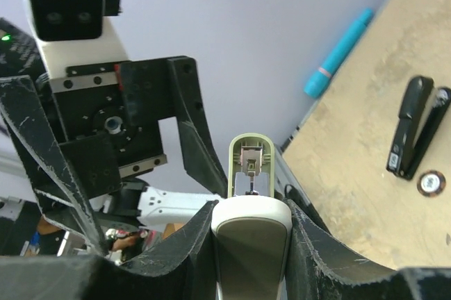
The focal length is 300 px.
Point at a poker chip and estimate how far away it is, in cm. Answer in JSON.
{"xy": [431, 182], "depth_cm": 43.1}
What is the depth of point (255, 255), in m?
0.112
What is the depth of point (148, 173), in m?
0.791
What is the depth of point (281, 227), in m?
0.104
